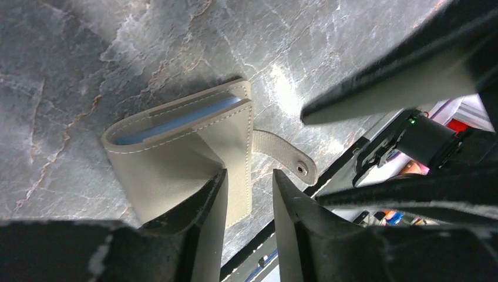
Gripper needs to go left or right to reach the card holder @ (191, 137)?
Left

